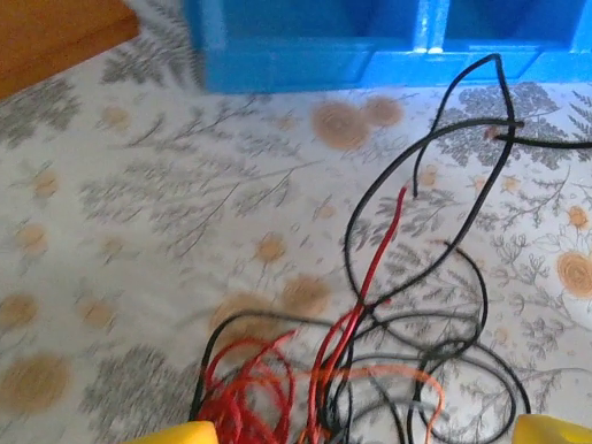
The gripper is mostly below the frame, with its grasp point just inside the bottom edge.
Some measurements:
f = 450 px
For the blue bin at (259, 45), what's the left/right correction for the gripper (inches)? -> Best guess: 2.5 in left.
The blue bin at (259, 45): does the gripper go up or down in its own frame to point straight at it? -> It's up.
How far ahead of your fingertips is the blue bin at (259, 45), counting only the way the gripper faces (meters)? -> About 0.238 m.
